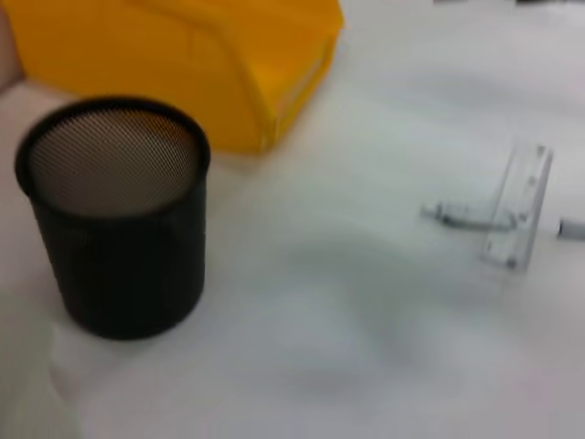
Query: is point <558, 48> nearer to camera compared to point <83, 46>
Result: No
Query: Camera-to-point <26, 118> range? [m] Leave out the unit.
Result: 0.408
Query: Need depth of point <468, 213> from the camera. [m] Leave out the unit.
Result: 0.392
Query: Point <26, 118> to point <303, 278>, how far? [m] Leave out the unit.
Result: 0.236
